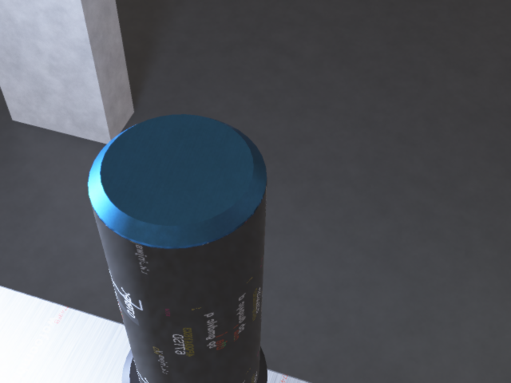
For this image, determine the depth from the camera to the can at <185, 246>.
178 mm
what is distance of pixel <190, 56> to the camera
2078 mm
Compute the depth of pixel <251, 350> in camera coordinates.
249 mm
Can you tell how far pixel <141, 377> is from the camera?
262 mm
